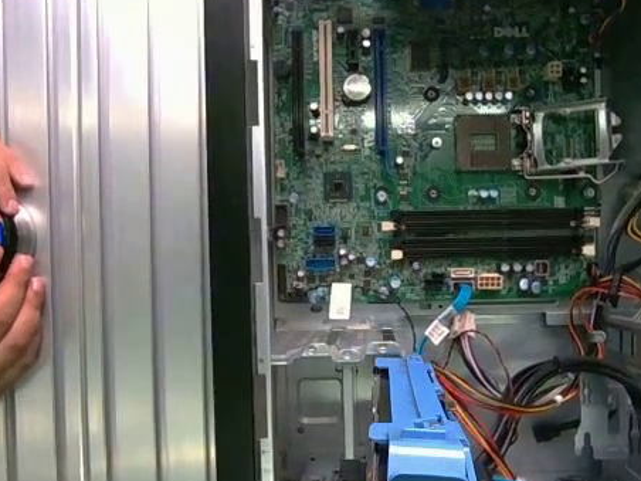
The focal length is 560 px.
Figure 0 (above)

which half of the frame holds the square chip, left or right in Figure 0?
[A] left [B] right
[B] right
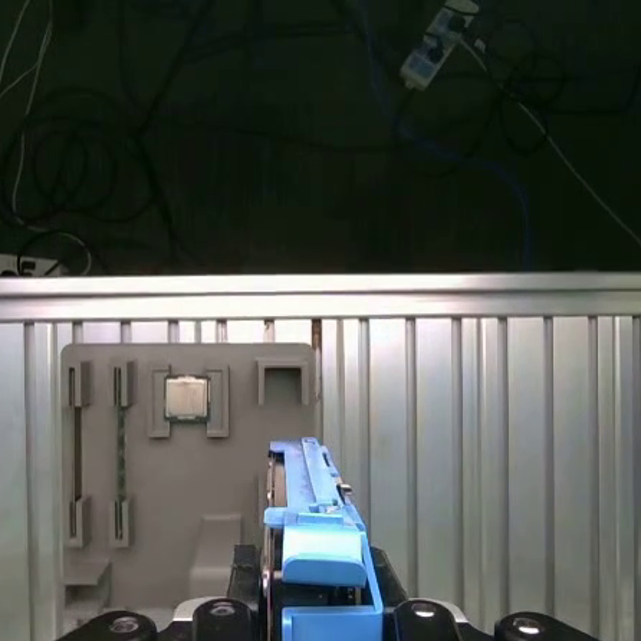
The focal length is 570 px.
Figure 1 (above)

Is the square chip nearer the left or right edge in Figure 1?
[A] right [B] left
[B] left
